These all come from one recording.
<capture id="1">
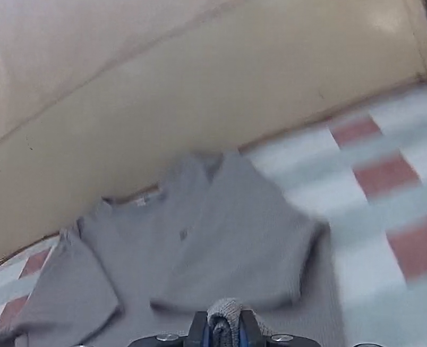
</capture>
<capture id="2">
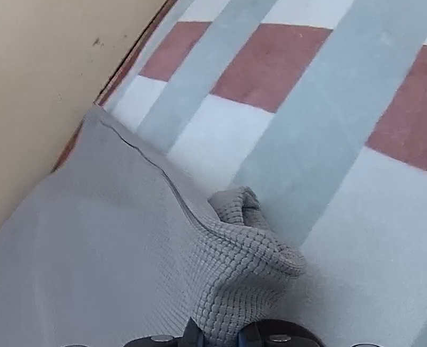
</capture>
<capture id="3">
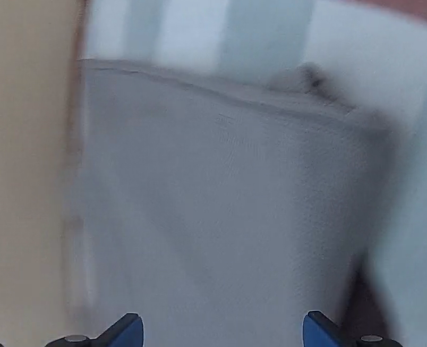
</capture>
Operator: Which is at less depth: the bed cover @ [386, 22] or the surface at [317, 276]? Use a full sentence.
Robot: Checking the bed cover @ [386, 22] against the surface at [317, 276], the one with less depth is the bed cover @ [386, 22].
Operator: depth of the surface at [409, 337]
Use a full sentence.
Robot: The depth of the surface at [409, 337] is 130 millimeters.
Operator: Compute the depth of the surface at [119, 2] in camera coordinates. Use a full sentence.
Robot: The camera sees the surface at [119, 2] at a depth of 287 millimeters.
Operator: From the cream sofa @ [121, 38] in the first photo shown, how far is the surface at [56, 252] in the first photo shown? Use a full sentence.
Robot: In the real scene, the cream sofa @ [121, 38] in the first photo shown and the surface at [56, 252] in the first photo shown are separated by 363 millimeters, point to point.
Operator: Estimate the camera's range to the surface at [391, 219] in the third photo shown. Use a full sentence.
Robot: The surface at [391, 219] in the third photo shown is at a depth of 135 millimeters.
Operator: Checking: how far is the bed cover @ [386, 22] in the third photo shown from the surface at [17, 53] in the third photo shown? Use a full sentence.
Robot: In the real scene, the bed cover @ [386, 22] in the third photo shown and the surface at [17, 53] in the third photo shown are separated by 390 millimeters, point to point.
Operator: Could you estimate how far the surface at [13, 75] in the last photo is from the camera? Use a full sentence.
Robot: The surface at [13, 75] in the last photo lies at roughly 397 millimeters from the camera.
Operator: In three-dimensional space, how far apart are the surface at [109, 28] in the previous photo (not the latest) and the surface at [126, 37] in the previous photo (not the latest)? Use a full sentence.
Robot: As the crow flies, the surface at [109, 28] in the previous photo (not the latest) to the surface at [126, 37] in the previous photo (not the latest) is 22 millimeters.
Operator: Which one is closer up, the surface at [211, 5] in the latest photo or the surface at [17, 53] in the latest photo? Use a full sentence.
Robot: The nearer to the camera, of the surface at [211, 5] in the latest photo and the surface at [17, 53] in the latest photo, is the surface at [211, 5] in the latest photo.
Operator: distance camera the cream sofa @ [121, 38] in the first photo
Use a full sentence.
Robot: The range from the camera to the cream sofa @ [121, 38] in the first photo is 582 millimeters.
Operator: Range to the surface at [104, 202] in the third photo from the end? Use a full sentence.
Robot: The scene depth at the surface at [104, 202] in the third photo from the end is 670 millimeters.
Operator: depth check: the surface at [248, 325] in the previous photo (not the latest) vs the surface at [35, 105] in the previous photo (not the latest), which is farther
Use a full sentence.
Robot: Measured from the camera, the farther of the surface at [248, 325] in the previous photo (not the latest) and the surface at [35, 105] in the previous photo (not the latest) is the surface at [35, 105] in the previous photo (not the latest).
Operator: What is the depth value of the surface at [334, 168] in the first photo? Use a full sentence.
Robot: The surface at [334, 168] in the first photo sits 487 millimeters from the camera.
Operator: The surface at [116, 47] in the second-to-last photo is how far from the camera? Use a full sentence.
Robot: The picture puts the surface at [116, 47] in the second-to-last photo at a depth of 412 millimeters.
